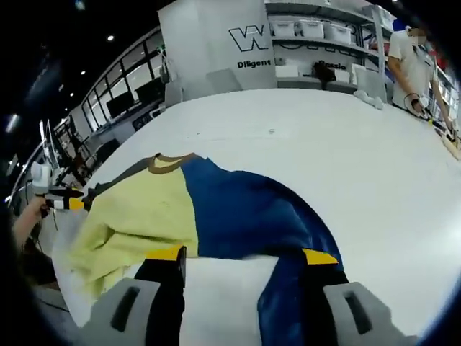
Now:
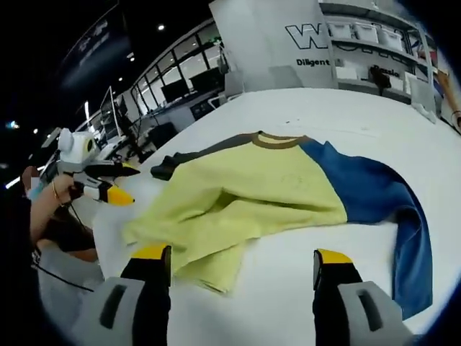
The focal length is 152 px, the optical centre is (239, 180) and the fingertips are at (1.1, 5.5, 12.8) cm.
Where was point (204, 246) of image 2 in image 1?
[96, 271]
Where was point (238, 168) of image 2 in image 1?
[129, 198]
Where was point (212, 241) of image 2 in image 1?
[99, 267]
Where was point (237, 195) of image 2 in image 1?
[116, 229]
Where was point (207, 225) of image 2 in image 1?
[100, 254]
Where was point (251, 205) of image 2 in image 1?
[122, 238]
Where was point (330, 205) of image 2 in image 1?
[186, 237]
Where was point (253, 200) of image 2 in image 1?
[124, 233]
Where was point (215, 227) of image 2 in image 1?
[103, 256]
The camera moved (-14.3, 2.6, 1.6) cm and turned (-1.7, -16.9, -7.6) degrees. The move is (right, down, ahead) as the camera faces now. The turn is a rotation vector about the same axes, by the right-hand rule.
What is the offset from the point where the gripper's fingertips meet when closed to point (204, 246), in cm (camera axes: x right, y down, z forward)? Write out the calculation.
Same point in image 1: (96, 271)
Lens distortion: too large to triangulate
Depth by eye ≈ 16.7 cm
Right of the camera ≈ -4.2 cm
Down from the camera ≈ 7.8 cm
From the fingertips = (right, down, depth) - fingertips = (-4.2, 7.8, 16.7) - (1.1, 5.5, 12.8) = (-5.3, 2.3, 3.9) cm
Would the fingertips close on that exact spot? no
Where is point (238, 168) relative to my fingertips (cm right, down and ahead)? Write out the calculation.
Same point in image 1: (129, 198)
Lens distortion: too large to triangulate
Depth by eye ≈ 29.2 cm
Right of the camera ≈ 0.0 cm
Down from the camera ≈ -2.4 cm
From the fingertips = (right, down, depth) - fingertips = (0.0, -2.4, 29.2) - (1.1, 5.5, 12.8) = (-1.1, -7.9, 16.4) cm
Would the fingertips close on that exact spot? no
